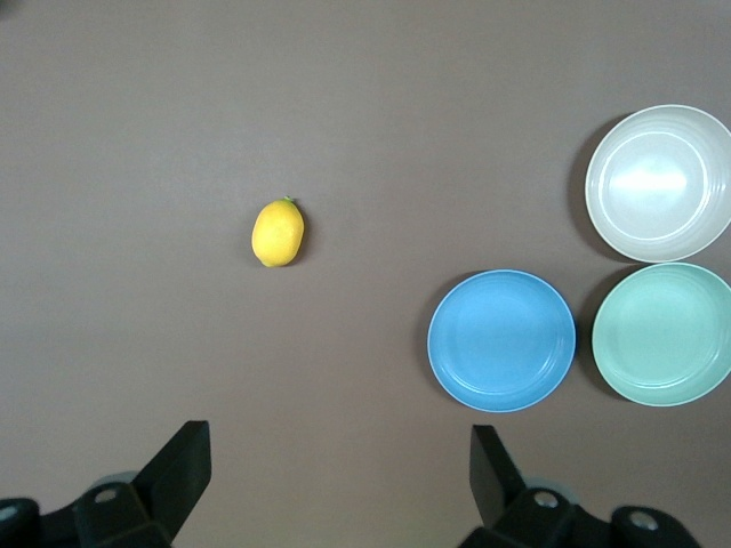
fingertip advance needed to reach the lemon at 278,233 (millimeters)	396
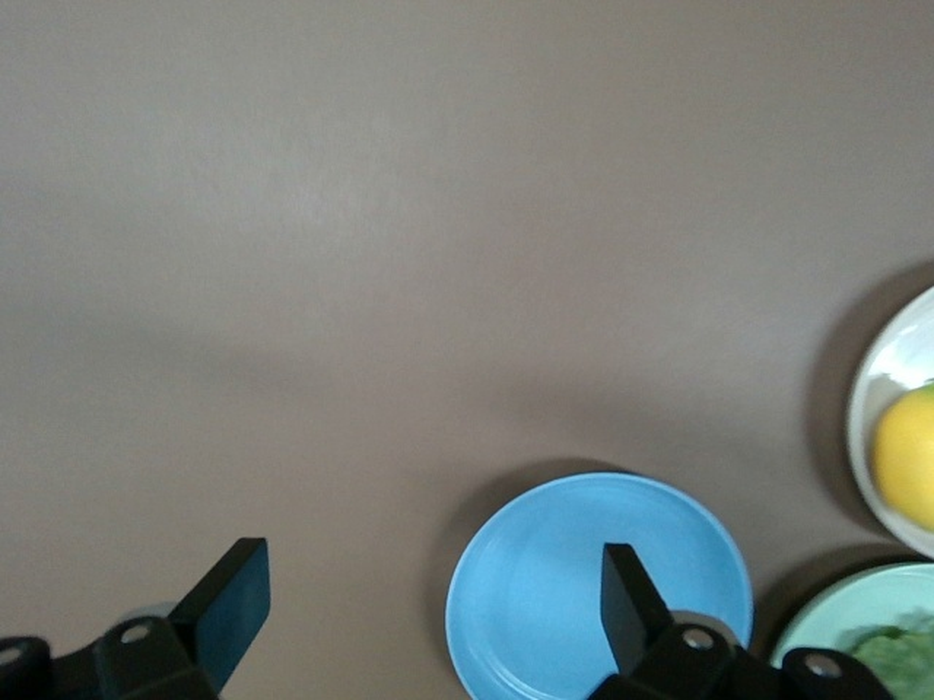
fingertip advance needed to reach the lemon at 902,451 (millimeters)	177
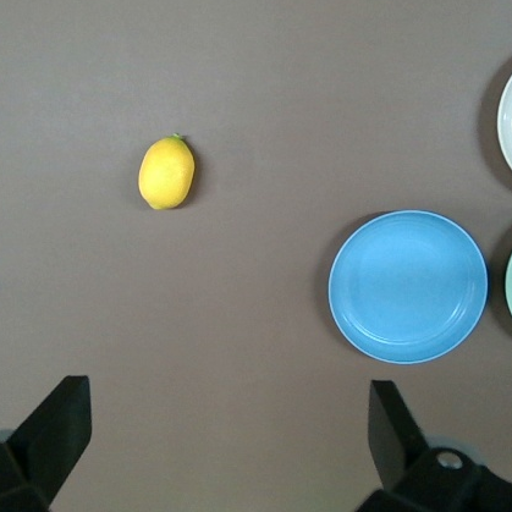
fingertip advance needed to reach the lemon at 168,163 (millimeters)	393
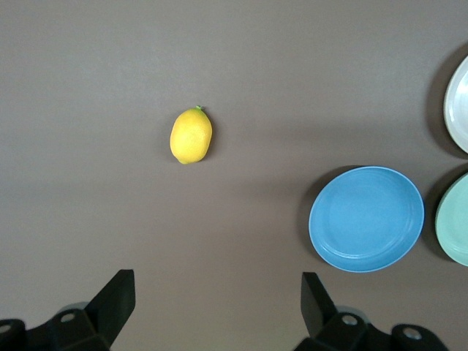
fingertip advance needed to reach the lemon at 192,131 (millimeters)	271
